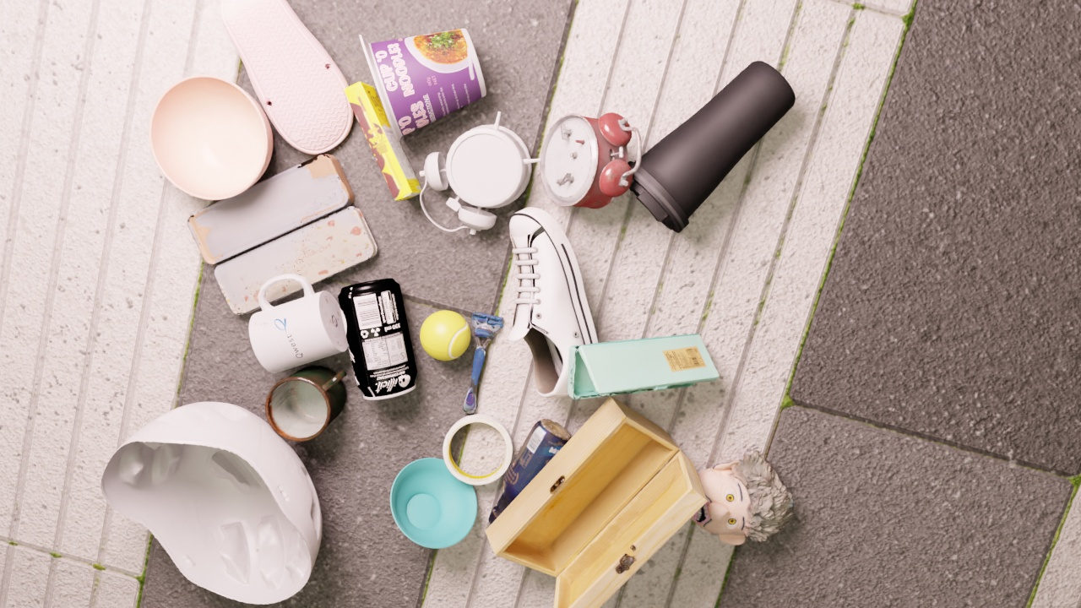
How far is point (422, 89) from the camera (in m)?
0.874
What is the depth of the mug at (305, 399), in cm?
102.1
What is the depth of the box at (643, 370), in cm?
95.0
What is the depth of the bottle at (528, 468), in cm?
103.6
